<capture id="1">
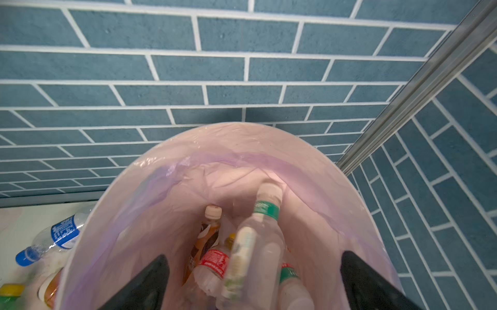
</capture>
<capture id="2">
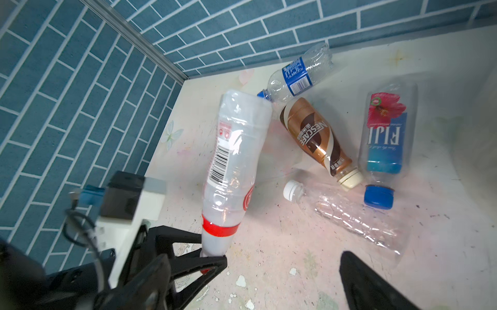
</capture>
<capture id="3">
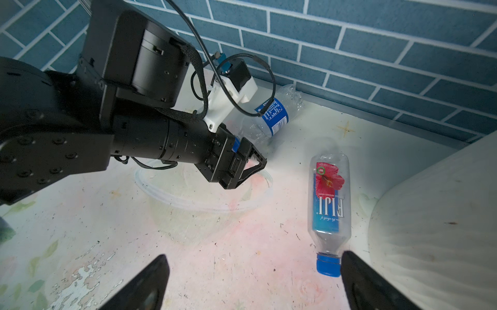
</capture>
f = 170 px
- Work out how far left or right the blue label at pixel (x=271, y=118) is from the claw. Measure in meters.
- 0.037 metres right
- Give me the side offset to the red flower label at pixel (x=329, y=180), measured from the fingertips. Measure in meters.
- 0.116 metres right
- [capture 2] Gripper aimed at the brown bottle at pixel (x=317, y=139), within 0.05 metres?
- Nope
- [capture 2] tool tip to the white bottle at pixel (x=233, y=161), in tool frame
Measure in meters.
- 0.017 metres left, 0.010 metres up and 0.094 metres forward
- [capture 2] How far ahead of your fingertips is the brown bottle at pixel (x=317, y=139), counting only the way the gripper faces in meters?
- Roughly 0.193 metres
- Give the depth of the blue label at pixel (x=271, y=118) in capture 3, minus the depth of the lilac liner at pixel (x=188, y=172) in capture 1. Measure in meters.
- 0.072 metres
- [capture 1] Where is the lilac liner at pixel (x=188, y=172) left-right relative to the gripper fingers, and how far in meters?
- 0.085 metres left
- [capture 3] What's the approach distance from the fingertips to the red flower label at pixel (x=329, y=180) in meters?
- Roughly 0.158 metres
